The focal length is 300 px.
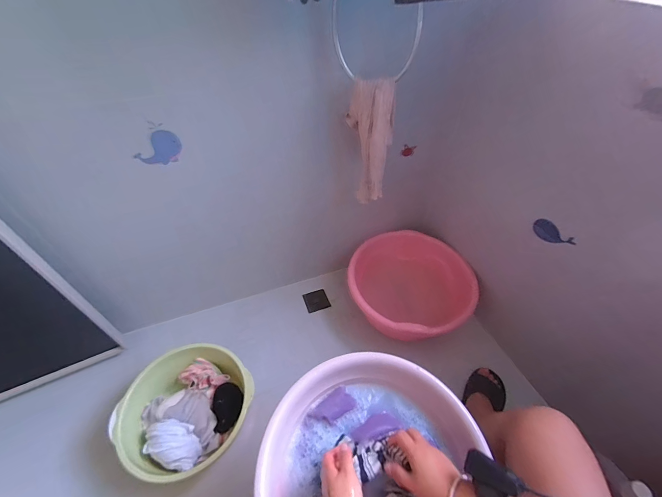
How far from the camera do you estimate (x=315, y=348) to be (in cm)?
120.9

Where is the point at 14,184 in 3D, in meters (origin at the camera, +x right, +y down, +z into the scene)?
(-0.732, -0.148, 0.696)

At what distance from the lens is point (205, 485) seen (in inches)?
34.91

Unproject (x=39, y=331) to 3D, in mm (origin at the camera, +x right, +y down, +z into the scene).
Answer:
(-975, 277, 1008)

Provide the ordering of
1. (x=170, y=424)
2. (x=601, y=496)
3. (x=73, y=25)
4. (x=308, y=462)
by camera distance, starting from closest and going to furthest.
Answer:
(x=601, y=496)
(x=308, y=462)
(x=73, y=25)
(x=170, y=424)

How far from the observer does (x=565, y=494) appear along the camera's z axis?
1.545ft

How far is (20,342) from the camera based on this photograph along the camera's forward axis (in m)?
1.00

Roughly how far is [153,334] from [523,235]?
1356 mm

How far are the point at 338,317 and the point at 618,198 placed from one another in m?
0.97

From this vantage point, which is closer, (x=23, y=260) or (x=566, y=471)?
(x=566, y=471)

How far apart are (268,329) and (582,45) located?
4.133ft

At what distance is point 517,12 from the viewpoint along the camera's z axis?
832mm

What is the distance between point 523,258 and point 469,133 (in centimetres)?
50.0

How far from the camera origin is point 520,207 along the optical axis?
1100 millimetres

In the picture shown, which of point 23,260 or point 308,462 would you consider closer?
point 308,462

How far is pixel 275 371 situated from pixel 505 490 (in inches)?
32.94

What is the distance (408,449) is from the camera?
20.27 inches

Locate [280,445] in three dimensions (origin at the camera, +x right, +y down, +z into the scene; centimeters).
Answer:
(-9.6, 37.2, 56.8)

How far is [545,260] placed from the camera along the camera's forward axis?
1.00m

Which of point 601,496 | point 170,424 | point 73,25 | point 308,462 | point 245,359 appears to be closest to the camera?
point 601,496

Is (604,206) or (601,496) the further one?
(604,206)

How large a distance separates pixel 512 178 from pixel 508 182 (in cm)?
1.9

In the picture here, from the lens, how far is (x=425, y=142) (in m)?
1.27
